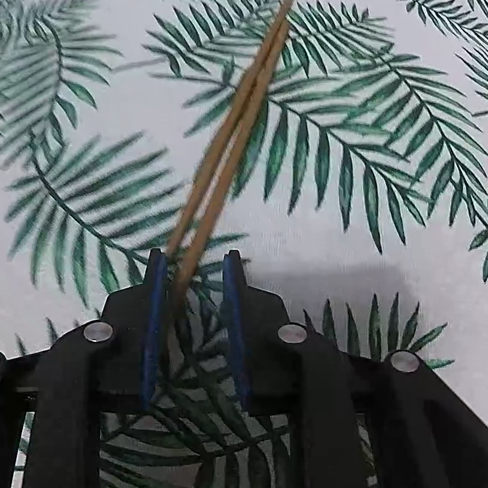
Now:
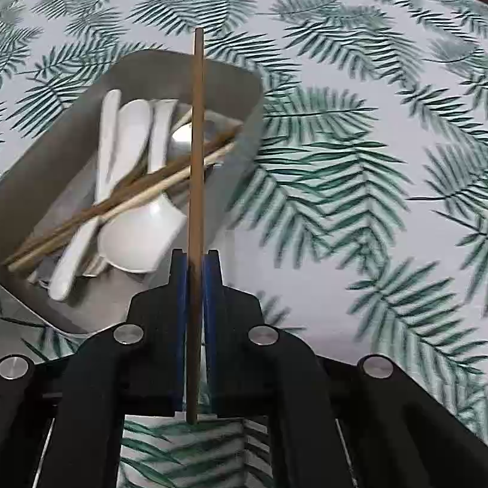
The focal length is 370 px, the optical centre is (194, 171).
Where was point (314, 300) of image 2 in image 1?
out of view
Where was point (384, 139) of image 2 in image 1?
[100, 20]
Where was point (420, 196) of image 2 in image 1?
[131, 64]
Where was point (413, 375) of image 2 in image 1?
[94, 298]
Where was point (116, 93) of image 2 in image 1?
out of view
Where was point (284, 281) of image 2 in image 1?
out of view
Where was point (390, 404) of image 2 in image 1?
on the gripper
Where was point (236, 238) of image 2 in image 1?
out of view
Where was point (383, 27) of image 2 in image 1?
out of view
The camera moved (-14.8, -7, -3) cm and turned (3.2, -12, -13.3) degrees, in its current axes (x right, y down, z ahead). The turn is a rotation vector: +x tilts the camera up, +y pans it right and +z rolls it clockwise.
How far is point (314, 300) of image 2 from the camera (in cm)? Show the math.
Same point in image 1: out of view, so can't triangulate
Estimated depth ≈ 20.3 cm
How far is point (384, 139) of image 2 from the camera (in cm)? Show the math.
Same point in image 1: (100, 20)
Lens distortion: too large to triangulate
Estimated depth ≈ 27.6 cm
